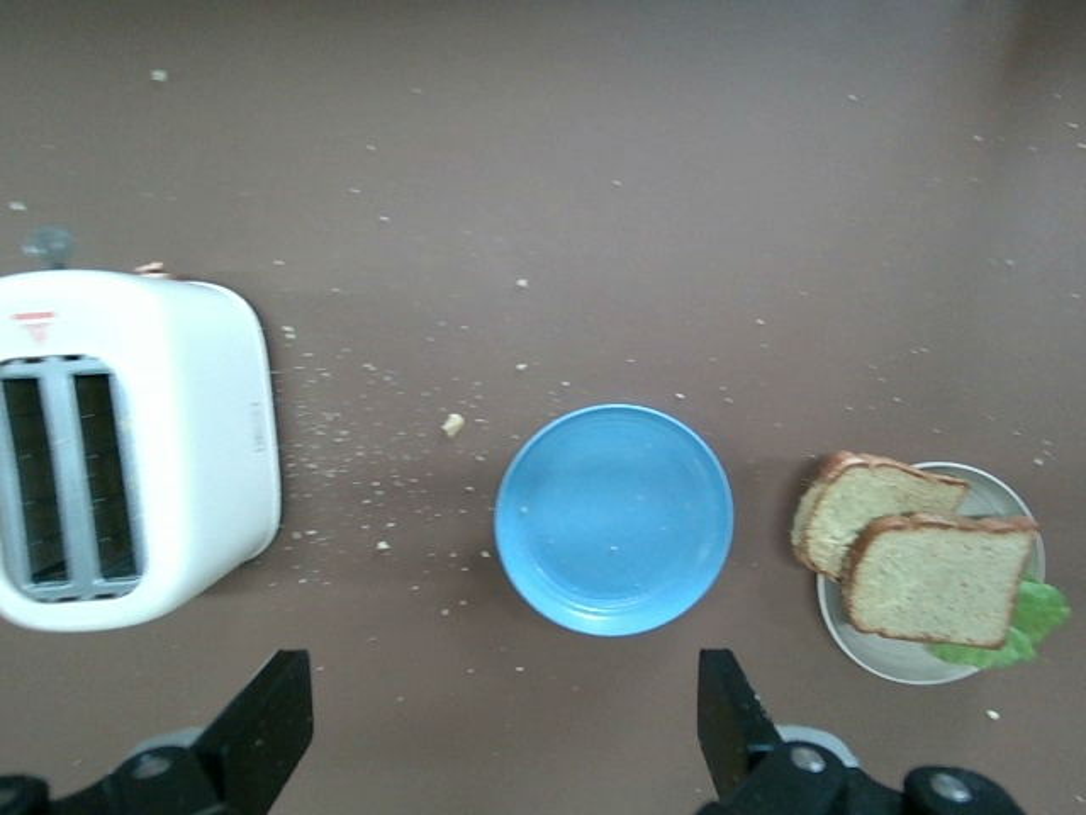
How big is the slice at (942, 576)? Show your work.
Real span ≈ 14.4 cm
Endpoints: (847, 567), (1021, 584)
Apparent span = √((1021 - 847)² + (584 - 567)²) = 175 px
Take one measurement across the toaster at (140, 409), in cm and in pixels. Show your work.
Real span ≈ 21.1 cm
Endpoints: (140, 277), (140, 622)
Apparent span = 622 - 277 = 345 px
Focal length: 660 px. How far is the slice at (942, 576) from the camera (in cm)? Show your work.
Depth = focal length × real span / apparent span = 660 × 14.4 / 175 = 54.3 cm
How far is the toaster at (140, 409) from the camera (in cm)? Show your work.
Depth = focal length × real span / apparent span = 660 × 21.1 / 345 = 40.4 cm
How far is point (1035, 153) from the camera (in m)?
0.544
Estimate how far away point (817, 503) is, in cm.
51.5
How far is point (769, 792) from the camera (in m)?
0.095
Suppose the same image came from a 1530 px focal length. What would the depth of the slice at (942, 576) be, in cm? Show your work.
Depth = focal length × real span / apparent span = 1530 × 14.4 / 175 = 125.9 cm
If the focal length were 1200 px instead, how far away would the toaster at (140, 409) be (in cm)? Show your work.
Depth = focal length × real span / apparent span = 1200 × 21.1 / 345 = 73.4 cm
